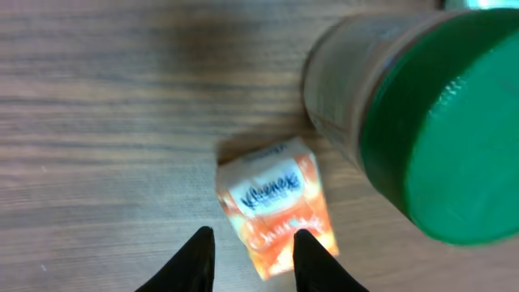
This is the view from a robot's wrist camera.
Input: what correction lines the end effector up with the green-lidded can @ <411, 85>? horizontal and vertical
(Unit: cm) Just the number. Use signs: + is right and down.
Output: (+4.0, -5.7)
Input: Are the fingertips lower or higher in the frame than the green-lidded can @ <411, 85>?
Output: lower
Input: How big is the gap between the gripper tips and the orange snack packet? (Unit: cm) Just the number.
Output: 3.6
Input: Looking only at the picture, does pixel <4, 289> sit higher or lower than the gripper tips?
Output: lower
